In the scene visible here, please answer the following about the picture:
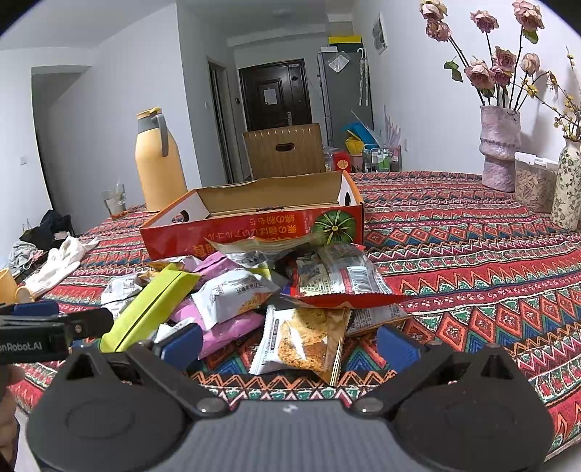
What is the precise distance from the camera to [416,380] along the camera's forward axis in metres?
0.06

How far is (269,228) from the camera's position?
34.6 cm

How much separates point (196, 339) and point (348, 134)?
3.10 meters

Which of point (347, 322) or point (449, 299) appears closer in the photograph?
point (347, 322)

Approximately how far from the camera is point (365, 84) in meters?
2.53

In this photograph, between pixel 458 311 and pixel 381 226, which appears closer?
pixel 458 311

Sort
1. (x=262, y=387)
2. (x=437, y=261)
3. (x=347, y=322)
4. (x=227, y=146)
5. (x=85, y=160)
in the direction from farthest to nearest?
1. (x=227, y=146)
2. (x=85, y=160)
3. (x=437, y=261)
4. (x=347, y=322)
5. (x=262, y=387)

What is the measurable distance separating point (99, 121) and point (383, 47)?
329.2 cm

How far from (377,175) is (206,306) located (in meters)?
0.67

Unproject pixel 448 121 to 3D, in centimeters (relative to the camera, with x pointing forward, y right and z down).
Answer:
(103.6, 77.7, -69.9)

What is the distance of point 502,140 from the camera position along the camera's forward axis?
491 mm

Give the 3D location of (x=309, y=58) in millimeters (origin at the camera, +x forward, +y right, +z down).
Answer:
(3731, 322, -3567)

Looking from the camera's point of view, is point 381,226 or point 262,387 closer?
point 262,387

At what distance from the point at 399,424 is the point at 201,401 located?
0.151ft

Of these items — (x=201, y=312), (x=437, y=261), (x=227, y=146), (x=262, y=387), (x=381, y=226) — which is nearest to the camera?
(x=262, y=387)

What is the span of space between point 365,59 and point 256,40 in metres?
2.32

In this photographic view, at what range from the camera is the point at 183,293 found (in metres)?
0.28

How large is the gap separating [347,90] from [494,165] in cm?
266.4

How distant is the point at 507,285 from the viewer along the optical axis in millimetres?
244

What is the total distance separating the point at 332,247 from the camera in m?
0.26

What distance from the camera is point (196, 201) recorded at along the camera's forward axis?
1.798ft

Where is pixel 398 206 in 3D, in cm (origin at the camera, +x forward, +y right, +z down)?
(50.6, 21.4, -11.3)

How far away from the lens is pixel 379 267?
32.2 cm
